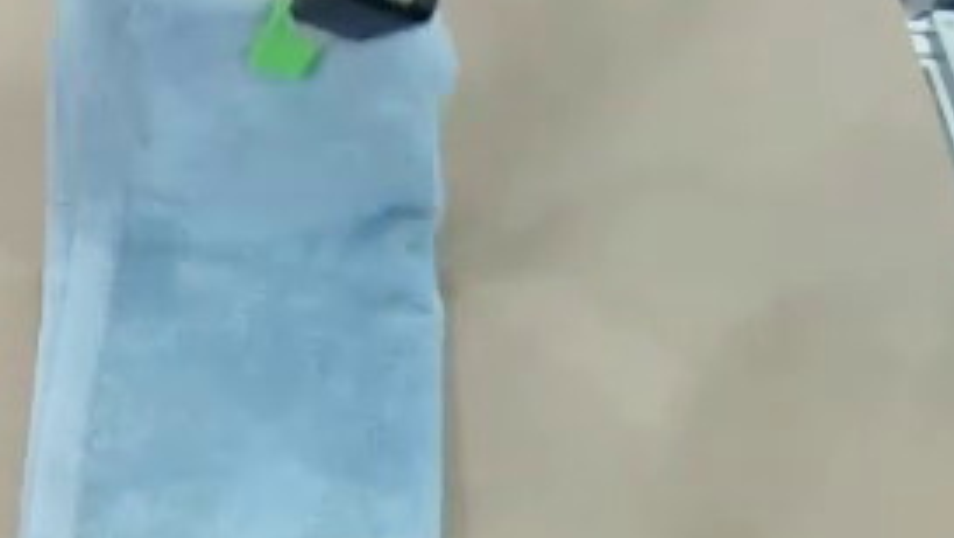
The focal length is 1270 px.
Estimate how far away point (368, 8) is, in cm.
37.4
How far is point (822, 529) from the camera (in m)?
0.536
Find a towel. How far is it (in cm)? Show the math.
Location: (235, 420)
Opposite edges: (45, 266), (439, 294)
Size in pixels = √((439 - 45)² + (294 - 266)²) = 395 px
True size ≈ 18.2 cm
Depth = focal length × true size / size in pixels = 1270 × 18.2 / 395 = 58.5 cm
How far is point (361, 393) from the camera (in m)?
0.548
